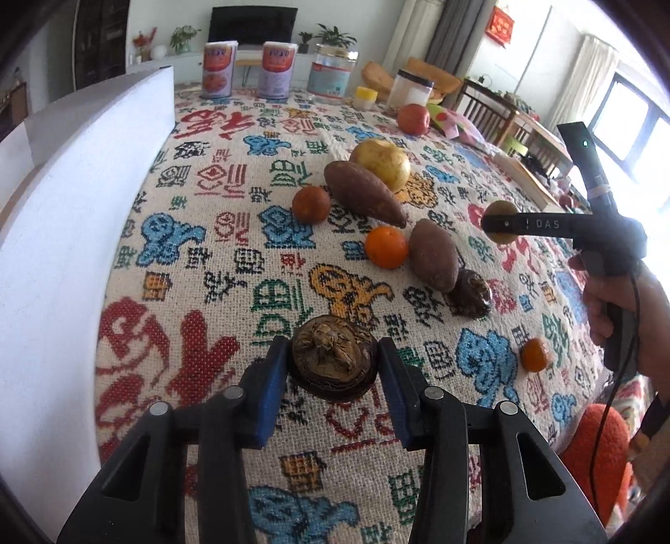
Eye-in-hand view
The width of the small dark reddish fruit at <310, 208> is 3.0 cm.
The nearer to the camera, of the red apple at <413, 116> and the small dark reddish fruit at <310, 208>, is the small dark reddish fruit.
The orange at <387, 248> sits 19.1 cm from the camera.
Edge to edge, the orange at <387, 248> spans 3.4 cm.
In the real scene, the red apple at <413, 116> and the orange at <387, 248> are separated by 36.2 cm, point to point.
